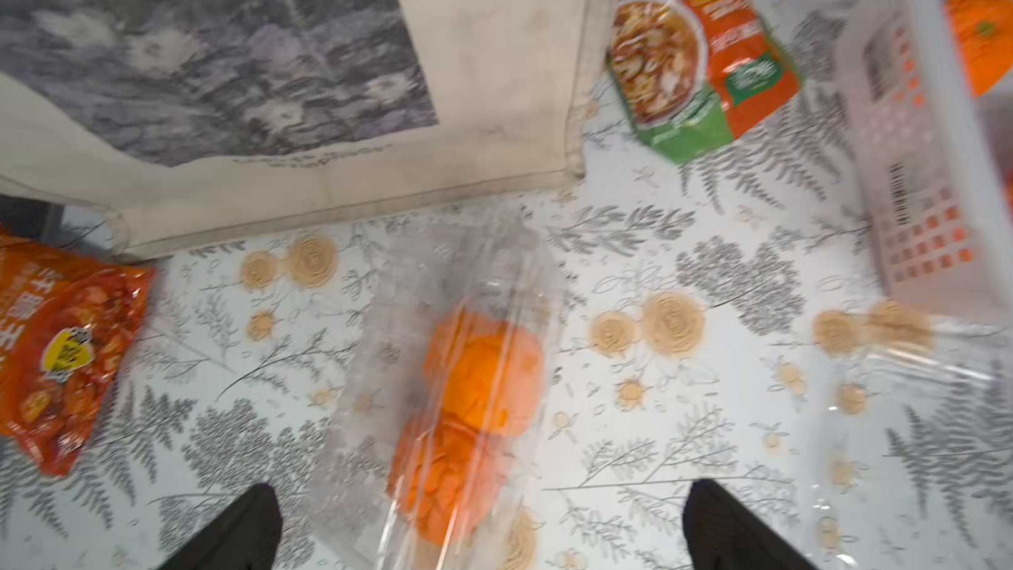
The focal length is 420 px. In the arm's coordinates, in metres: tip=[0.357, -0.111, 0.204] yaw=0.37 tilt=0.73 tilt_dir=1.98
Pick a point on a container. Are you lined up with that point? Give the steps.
Container: pixel (431, 436)
Where the gripper would land, going straight down: (485, 433)
Gap right in the picture ≈ -0.028 m
Gap up in the picture ≈ -0.002 m
Picture right, in the arm's axes = (cos(yaw), sin(yaw)) = (cos(0.37), sin(0.37)) = (0.932, 0.362)
Picture up, in the arm's axes = (-sin(yaw), cos(yaw)) = (-0.362, 0.932)
Move = gap right · picture right + gap up · picture up = -0.028 · (0.932, 0.362) + (-0.002) · (-0.362, 0.932) = (-0.025, -0.012) m
Goal = tip + move = (0.357, -0.111) + (-0.025, -0.012) = (0.332, -0.123) m
Distance to move = √((-0.025)² + (-0.012)²) = 0.028 m
Lined up (within 0.02 m)? 0.028 ≥ 0.02, so no
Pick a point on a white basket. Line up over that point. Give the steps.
White basket: pixel (938, 144)
Where the gripper would land, going straight down: (485, 433)
Gap right in the picture ≈ 0.233 m
Gap up in the picture ≈ 0.132 m
Picture right, in the arm's axes = (cos(yaw), sin(yaw)) = (cos(0.37), sin(0.37)) = (0.932, 0.362)
Picture up, in the arm's axes = (-sin(yaw), cos(yaw)) = (-0.362, 0.932)
Move = gap right · picture right + gap up · picture up = 0.233 · (0.932, 0.362) + 0.132 · (-0.362, 0.932) = (0.169, 0.207) m
Goal = tip + move = (0.357, -0.111) + (0.169, 0.207) = (0.526, 0.096) m
Distance to move = √(0.169² + 0.207²) = 0.267 m
Lined up before the move (within 0.02 m)? 0.267 ≥ 0.02, so no
